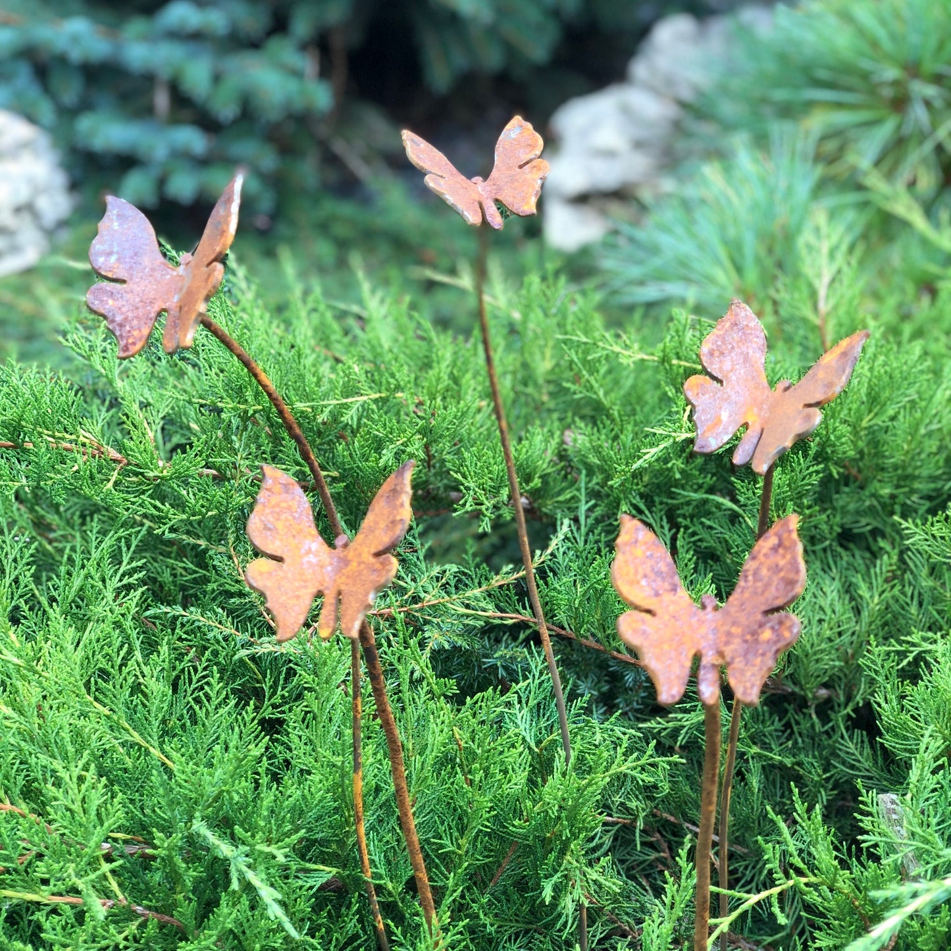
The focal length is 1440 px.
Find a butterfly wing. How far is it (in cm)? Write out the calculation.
Position in the image: (759, 607)
Edge pixels: (738, 698), (790, 515)
Span in pixels = sqrt((790 - 738)**2 + (698 - 515)**2) = 190 px
Actual span ~ 7.0 cm
Depth = focal length * actual span / span in pixels = 1440 * 7.0 / 190 = 53.1 cm
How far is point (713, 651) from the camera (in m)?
0.534
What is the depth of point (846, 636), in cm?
73.4
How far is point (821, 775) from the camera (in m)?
0.707
